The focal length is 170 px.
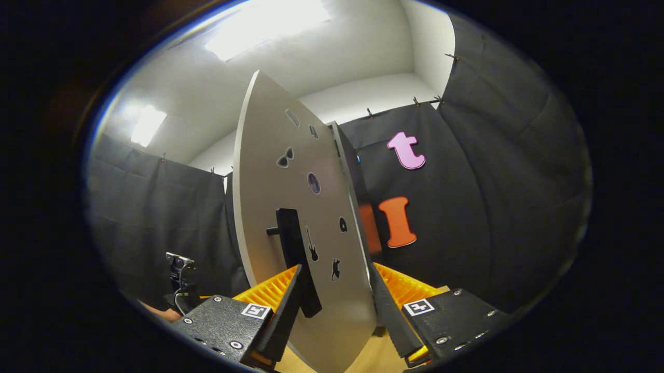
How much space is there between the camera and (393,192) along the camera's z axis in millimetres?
664

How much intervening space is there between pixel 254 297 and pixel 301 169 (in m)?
0.183

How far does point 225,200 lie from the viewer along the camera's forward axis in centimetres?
98.7

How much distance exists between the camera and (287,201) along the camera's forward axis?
174 mm

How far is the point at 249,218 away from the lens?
0.405ft

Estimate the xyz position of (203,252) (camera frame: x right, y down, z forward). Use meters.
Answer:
(-0.947, 0.513, 0.857)

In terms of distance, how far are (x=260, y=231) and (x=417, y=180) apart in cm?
66.7

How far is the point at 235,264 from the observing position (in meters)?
0.809

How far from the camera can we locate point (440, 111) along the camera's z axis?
2.177 feet

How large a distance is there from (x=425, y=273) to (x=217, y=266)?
48.09 inches

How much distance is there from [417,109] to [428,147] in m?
0.279

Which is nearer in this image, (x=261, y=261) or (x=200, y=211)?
(x=261, y=261)

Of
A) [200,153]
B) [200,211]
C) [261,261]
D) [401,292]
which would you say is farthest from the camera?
[200,153]

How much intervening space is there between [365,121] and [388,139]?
179 millimetres

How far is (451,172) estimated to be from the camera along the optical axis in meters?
0.587

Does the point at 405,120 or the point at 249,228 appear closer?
the point at 249,228

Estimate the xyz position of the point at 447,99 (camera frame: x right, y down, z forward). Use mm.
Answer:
(604, -544, 589)

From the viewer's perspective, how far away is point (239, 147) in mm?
137

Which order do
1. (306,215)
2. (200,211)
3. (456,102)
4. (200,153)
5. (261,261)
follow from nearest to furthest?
(261,261) < (306,215) < (456,102) < (200,211) < (200,153)

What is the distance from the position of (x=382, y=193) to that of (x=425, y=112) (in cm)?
55.9

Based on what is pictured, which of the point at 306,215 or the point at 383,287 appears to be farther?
the point at 306,215

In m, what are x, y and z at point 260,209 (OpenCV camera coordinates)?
(-0.064, 0.019, 0.137)

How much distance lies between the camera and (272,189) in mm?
160
